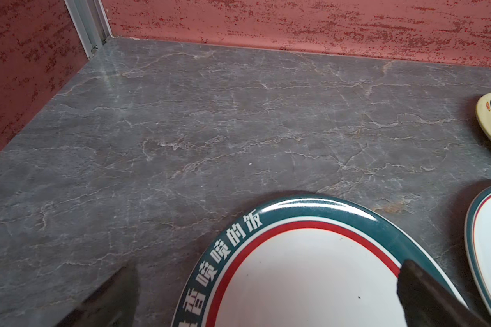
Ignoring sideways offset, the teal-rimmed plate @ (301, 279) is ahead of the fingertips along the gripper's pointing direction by 2.2 in.
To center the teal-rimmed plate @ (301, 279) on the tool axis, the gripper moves 1.0 in right and 3.3 in down.
